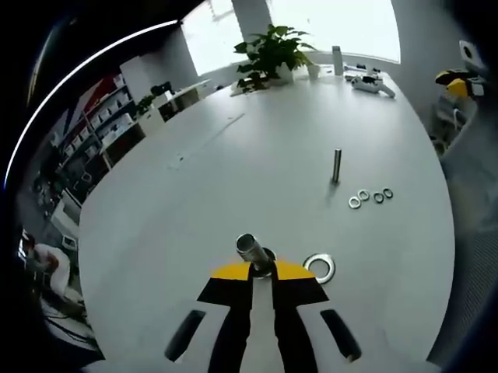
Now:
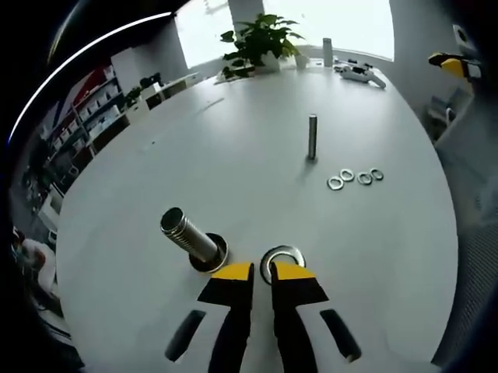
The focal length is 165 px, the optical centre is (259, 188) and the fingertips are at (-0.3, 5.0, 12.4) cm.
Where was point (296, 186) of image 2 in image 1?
[322, 206]
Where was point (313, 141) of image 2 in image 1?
[337, 169]
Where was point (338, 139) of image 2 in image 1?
[354, 157]
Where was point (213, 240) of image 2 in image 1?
[266, 253]
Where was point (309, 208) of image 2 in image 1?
[335, 224]
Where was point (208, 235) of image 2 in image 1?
[264, 250]
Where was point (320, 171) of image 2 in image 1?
[341, 192]
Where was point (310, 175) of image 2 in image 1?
[334, 195]
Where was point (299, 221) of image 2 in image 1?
[328, 235]
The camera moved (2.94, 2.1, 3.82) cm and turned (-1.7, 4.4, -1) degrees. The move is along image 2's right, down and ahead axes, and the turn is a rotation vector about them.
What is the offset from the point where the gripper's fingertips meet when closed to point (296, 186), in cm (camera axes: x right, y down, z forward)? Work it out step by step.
Same point in image 1: (322, 206)
Lens distortion: small
With the camera's turn undone = (322, 206) rotated by (1.7, -4.4, 1) degrees = (307, 202)
Parallax in y = 202 − 186 = 16 px
Pixels from centre = 202 − 188 = 14 px
Depth = (focal length × move down − pixels from centre × move ahead) ÷ parallax = (165 × 2.1 − 14 × 3.82) ÷ 16 = (346.5 − 53.48) ÷ 16 = 293.02 ÷ 16 = 18.3 cm
Right of the camera = (x − centre x) × depth ÷ focal length = (296 − 259) × 18.3 ÷ 165 = 4.1 cm
Down from the camera = (y − centre y) × depth ÷ focal length = (186 − 188) × 18.3 ÷ 165 = -0.2 cm
From the fingertips = (right, down, depth) − fingertips = (4.1, -0.2, 18.3) − (-0.3, 5.0, 12.4) = (4.4, -5.2, 5.9) cm
Would closing now pinch that exact spot? no
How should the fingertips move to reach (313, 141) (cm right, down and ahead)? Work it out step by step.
Same point in image 1: (337, 169)
Lens distortion: small
With the camera's turn undone = (337, 169) rotated by (1.7, -4.4, 1) degrees = (323, 166)
Parallax in y = 166 − 141 = 25 px
Pixels from centre = 166 − 188 = -22 px
Depth = (focal length × move down − pixels from centre × move ahead) ÷ parallax = (165 × 2.1 − (-22) × 3.82) ÷ 25 = (346.5 − (-84.04)) ÷ 25 = 430.54 ÷ 25 = 17.2 cm
Right of the camera ≈ 5.9 cm
Down from the camera ≈ -5.3 cm
From the fingertips = (right, down, depth) − fingertips = (5.9, -5.3, 17.2) − (-0.3, 5.0, 12.4) = (6.2, -10.3, 4.8) cm
Would closing now pinch that exact spot? no
